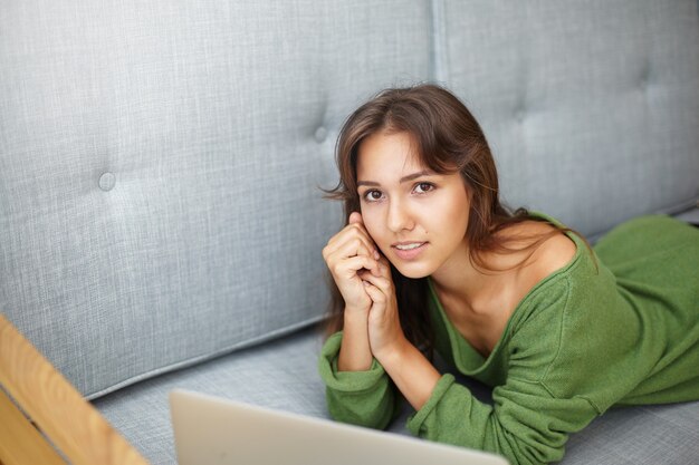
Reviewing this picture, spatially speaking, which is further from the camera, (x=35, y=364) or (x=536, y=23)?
(x=536, y=23)

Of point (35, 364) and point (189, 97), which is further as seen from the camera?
point (189, 97)

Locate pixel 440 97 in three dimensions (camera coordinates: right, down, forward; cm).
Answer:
(13, -19, 124)

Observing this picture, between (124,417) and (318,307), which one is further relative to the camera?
(318,307)

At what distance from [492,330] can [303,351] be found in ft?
1.14

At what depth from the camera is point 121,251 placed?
1.29 metres

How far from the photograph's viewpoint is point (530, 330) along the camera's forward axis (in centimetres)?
124

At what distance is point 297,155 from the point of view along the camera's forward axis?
145 cm

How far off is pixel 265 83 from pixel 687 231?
0.86m

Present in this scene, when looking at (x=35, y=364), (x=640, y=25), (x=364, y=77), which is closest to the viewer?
(x=35, y=364)

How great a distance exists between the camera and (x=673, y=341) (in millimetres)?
1445

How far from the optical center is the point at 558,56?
1.77 m

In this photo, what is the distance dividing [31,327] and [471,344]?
68 centimetres

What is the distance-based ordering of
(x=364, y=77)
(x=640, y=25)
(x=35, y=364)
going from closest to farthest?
(x=35, y=364) → (x=364, y=77) → (x=640, y=25)

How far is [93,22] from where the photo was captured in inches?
47.9

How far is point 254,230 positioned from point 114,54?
355 mm

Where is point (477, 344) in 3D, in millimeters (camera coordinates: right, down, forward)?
(208, 182, 1429)

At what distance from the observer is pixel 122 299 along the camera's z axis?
1.31 meters

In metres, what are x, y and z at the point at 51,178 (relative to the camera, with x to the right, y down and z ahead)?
(-0.41, -0.07, 1.21)

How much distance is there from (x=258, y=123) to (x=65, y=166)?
0.31m

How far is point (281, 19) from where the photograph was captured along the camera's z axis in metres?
1.38

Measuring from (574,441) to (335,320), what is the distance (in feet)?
1.34

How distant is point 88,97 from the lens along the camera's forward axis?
1227 mm
